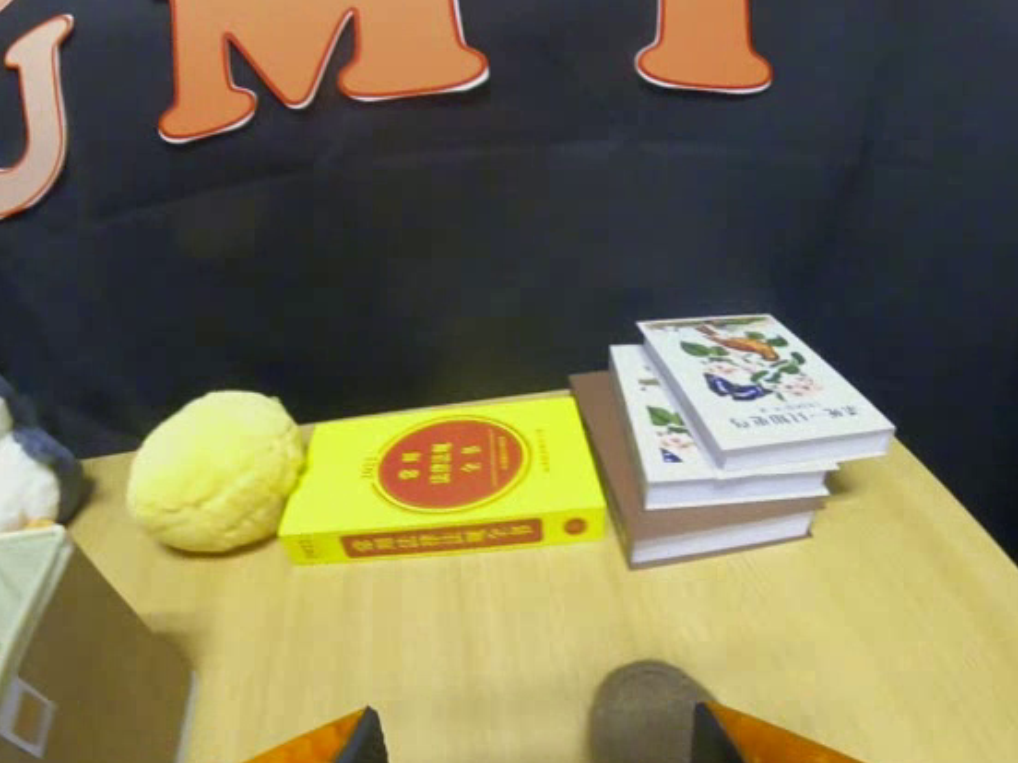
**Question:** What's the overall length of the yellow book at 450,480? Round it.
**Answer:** roughly 10 in

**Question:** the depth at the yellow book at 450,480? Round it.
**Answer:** roughly 19 in

